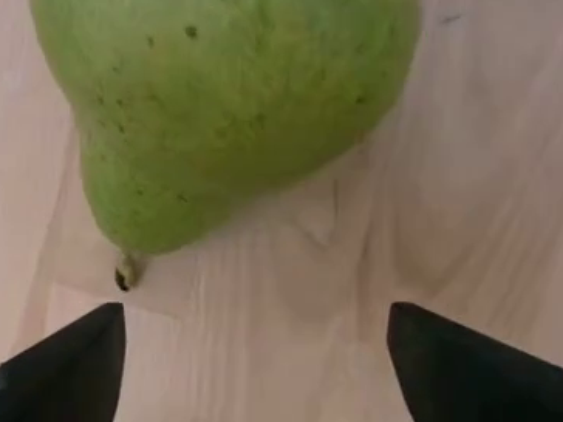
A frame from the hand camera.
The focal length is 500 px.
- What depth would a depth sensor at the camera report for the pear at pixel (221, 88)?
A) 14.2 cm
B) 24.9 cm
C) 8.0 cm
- C) 8.0 cm
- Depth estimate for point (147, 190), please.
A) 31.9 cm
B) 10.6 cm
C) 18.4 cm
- B) 10.6 cm
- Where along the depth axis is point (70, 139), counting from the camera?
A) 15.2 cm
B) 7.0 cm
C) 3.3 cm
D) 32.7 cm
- A) 15.2 cm
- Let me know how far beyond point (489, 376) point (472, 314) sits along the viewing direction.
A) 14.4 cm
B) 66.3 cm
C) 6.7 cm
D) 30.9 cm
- C) 6.7 cm
